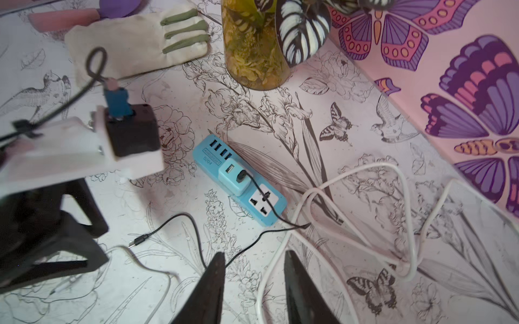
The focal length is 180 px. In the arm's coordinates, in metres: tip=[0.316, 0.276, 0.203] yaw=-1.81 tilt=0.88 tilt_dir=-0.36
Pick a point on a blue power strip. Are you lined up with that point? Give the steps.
Blue power strip: pixel (211, 157)
Where the gripper would land if it went straight down: (237, 249)
Gap right in the picture ≈ -0.046 m
Gap up in the picture ≈ 0.121 m
Picture right, in the arm's axes = (cos(yaw), sin(yaw)) = (cos(-1.81), sin(-1.81)) = (-0.237, -0.972)
Picture up, in the arm's axes = (-sin(yaw), cos(yaw)) = (0.972, -0.237)
Move = gap right · picture right + gap up · picture up = -0.046 · (-0.237, -0.972) + 0.121 · (0.972, -0.237) = (0.129, 0.016) m
Goal = tip + move = (0.316, 0.276) + (0.129, 0.016) = (0.445, 0.292) m
Length of the move = √(0.129² + 0.016²) = 0.130 m
Lined up (within 0.02 m)? 0.130 ≥ 0.02, so no
